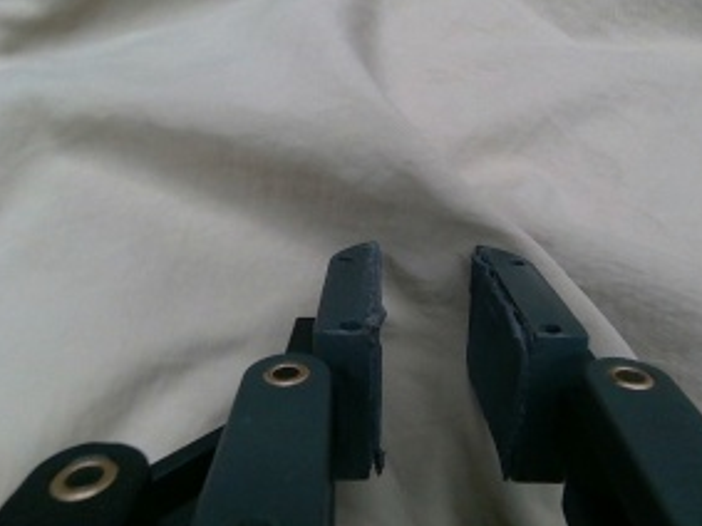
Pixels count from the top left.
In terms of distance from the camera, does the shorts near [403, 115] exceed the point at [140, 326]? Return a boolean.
true
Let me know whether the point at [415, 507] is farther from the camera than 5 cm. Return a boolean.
true
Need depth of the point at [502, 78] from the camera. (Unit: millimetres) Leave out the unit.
175
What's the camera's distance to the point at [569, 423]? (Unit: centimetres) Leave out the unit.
7.7
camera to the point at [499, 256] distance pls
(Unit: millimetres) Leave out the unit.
110
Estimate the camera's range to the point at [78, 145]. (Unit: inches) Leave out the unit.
6.5
